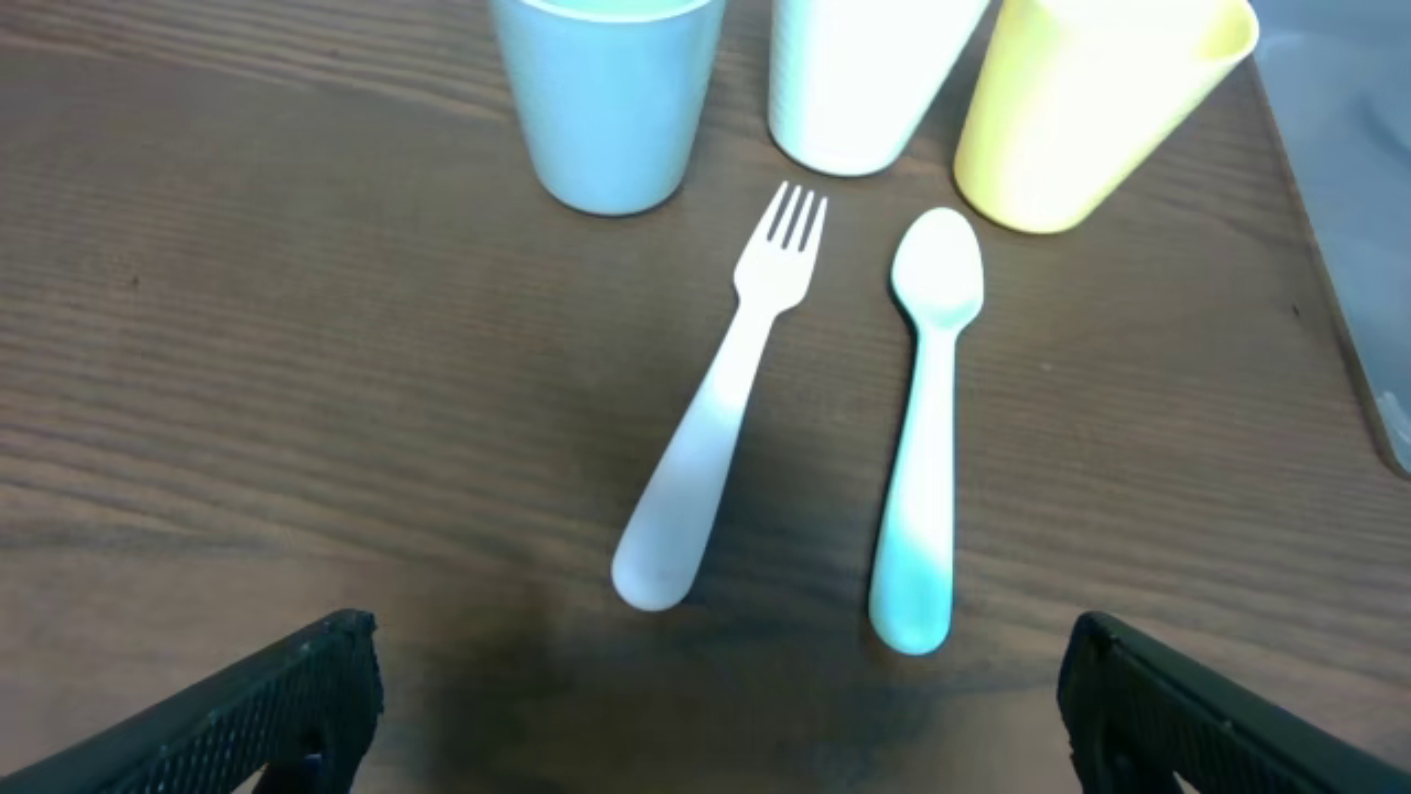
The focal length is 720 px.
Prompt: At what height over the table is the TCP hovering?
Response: roughly 0.093 m

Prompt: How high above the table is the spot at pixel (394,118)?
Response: roughly 0.000 m

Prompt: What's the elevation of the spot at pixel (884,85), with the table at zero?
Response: roughly 0.047 m

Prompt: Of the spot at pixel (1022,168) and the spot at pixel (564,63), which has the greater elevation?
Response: the spot at pixel (564,63)

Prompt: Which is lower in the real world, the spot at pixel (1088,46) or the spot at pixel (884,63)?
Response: the spot at pixel (884,63)

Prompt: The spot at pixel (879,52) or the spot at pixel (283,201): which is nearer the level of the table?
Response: the spot at pixel (283,201)

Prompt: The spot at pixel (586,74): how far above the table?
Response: roughly 0.065 m

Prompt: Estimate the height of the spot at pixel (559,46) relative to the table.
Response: roughly 0.073 m

